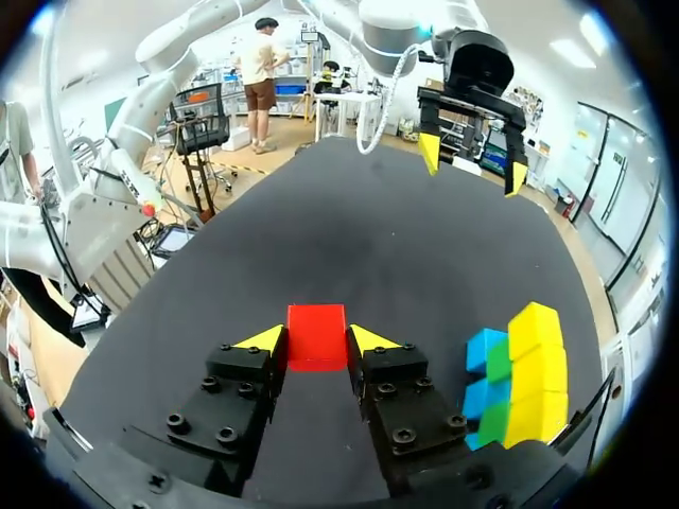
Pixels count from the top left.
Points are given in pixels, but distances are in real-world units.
### The spot at pixel x=232, y=279 is how far from the spot at pixel x=253, y=198?
5.8 inches

### Tell me how far into the scene the spot at pixel x=253, y=198 sits, measured from the camera.
12.3 inches

### In three-dimensional space, how far apart are the spot at pixel x=498, y=177 and the spot at pixel x=290, y=293?
150.9 inches

### Which lies at the greater depth: the spot at pixel x=498, y=177 or the spot at pixel x=290, y=293?
The spot at pixel x=498, y=177

### Verify: the spot at pixel x=330, y=132 has smaller depth from the camera than the spot at pixel x=156, y=353.
Nope

### Camera-to-spot at pixel x=485, y=154 range?
107.2 inches

